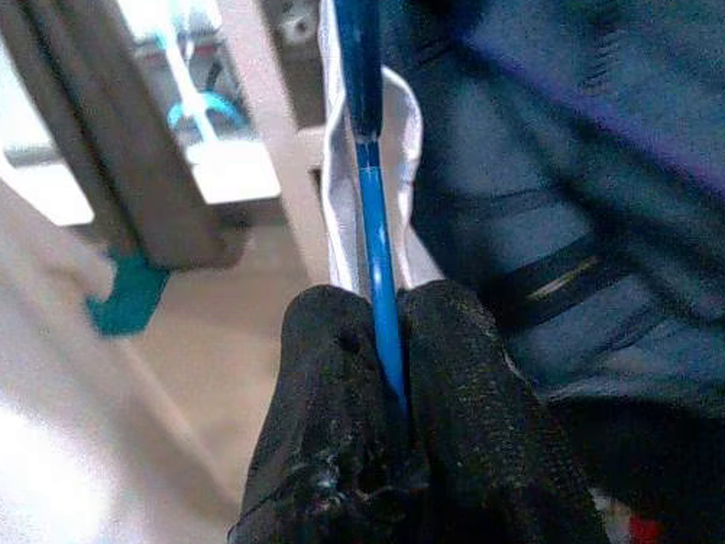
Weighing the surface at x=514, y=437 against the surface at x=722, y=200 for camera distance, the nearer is the surface at x=514, y=437.
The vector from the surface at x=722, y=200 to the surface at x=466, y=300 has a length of 0.144 metres.
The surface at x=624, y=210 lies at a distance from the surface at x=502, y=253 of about 0.057 metres.
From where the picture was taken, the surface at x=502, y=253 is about 0.261 metres away.
